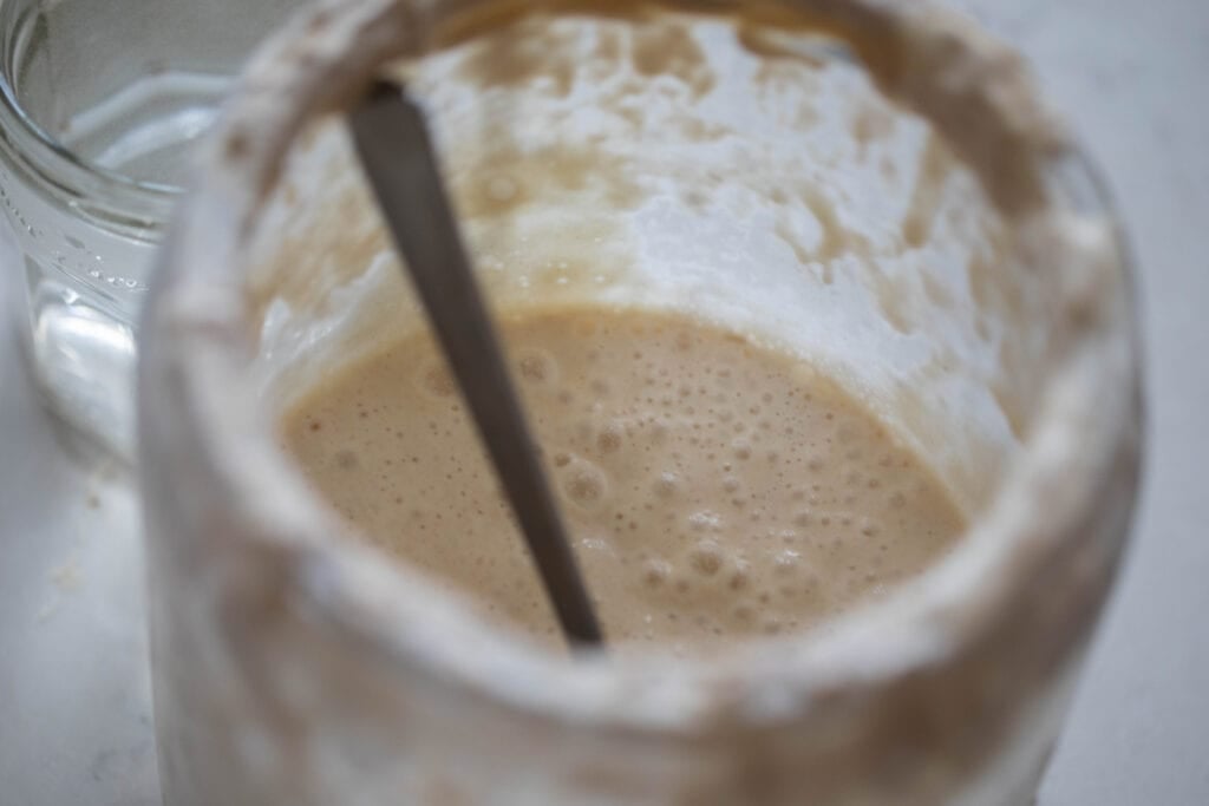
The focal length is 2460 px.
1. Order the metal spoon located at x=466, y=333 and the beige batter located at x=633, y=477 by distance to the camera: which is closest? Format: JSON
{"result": "metal spoon"}
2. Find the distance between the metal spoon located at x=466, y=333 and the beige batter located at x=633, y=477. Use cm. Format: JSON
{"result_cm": 6.7}
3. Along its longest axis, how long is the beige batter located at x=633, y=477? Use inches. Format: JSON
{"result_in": 3.6}
